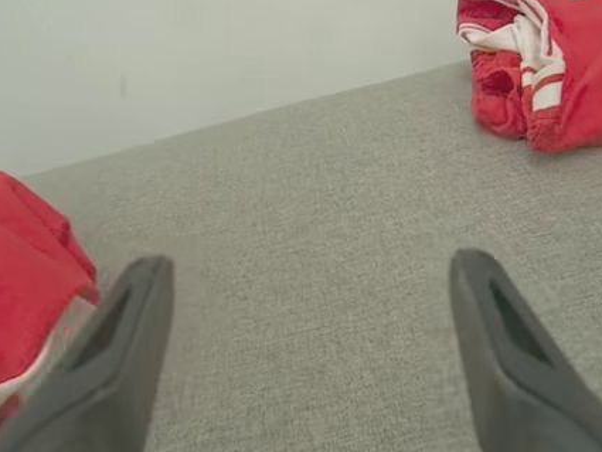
The distance between the lens and the point at (504, 165) is 31.0 cm.
Along the camera's viewing axis, the point at (234, 284) is 27.9 cm out.
Relative to the camera, the point at (206, 262) sits at a depth of 29.7 cm.
